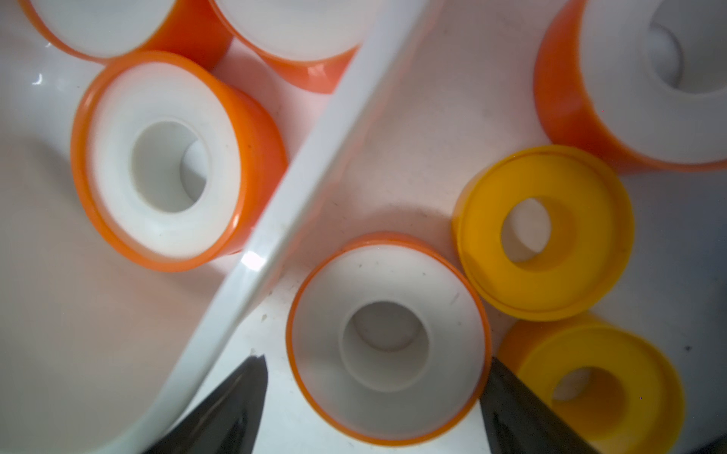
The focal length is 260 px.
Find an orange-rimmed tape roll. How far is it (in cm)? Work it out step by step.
Position in the image: (157, 111)
Endpoints: (115, 249), (217, 80)
Span in pixels = sqrt((217 - 115)**2 + (249 - 80)**2) = 197 px
Physical span ~ 7.1 cm
Distance from the camera = focal length * physical span / span in pixels = 260 * 7.1 / 197 = 9.4 cm
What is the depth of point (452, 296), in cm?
8.7
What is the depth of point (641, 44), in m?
0.074
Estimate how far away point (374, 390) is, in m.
0.093
